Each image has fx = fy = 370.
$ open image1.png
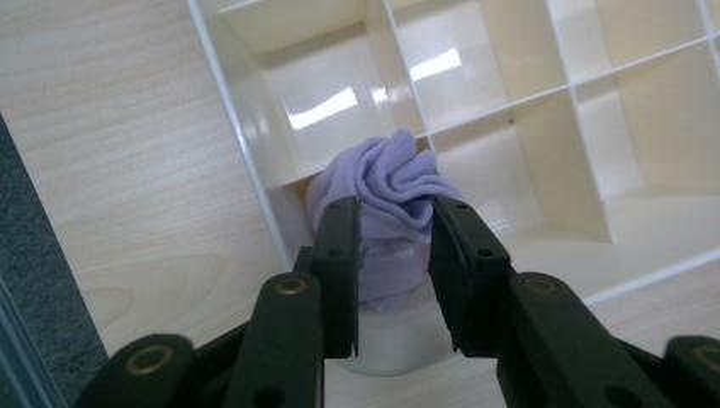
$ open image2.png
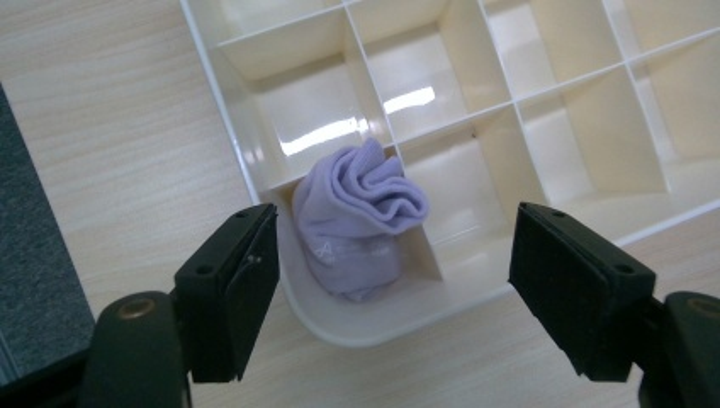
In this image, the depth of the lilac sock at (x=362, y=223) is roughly sixteen centimetres.
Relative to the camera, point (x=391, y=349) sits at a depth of twenty-one centimetres.
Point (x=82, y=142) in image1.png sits seventeen centimetres from the camera.
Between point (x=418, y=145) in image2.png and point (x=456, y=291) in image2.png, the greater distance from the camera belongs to point (x=418, y=145) in image2.png.
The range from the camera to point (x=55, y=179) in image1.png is seventeen centimetres.
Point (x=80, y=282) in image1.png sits eighteen centimetres from the camera.
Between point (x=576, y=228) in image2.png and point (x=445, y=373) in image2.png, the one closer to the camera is point (x=576, y=228) in image2.png.
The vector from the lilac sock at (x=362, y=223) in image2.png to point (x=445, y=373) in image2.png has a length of twelve centimetres.
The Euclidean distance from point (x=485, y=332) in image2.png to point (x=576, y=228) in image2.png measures fifteen centimetres.
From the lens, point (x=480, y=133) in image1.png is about eighteen centimetres away.
